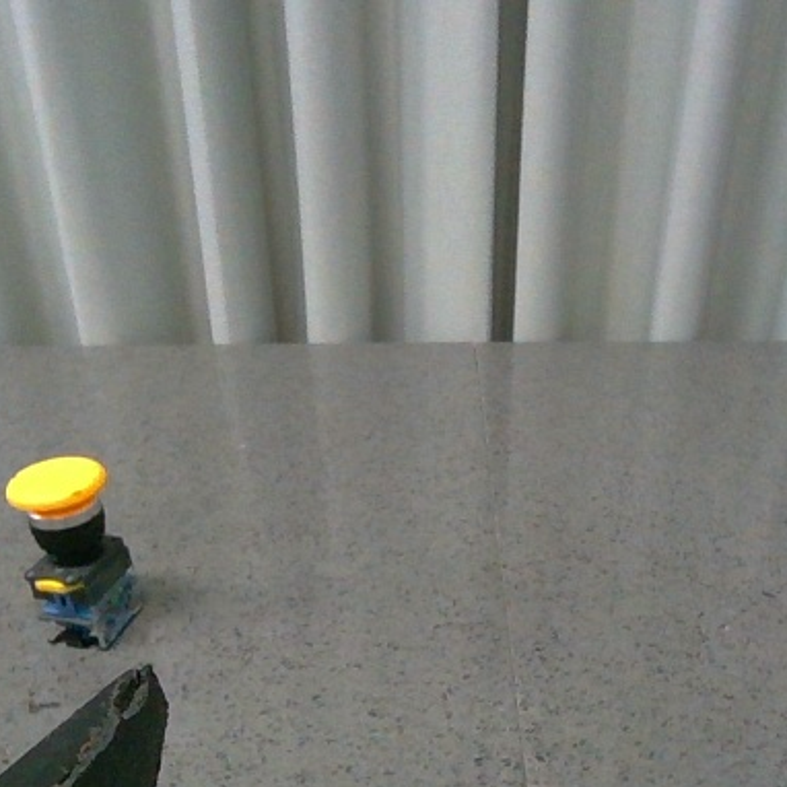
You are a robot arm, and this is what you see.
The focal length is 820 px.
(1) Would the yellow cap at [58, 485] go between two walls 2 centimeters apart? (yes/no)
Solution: No
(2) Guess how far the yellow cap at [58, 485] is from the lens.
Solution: 13 inches, roughly.
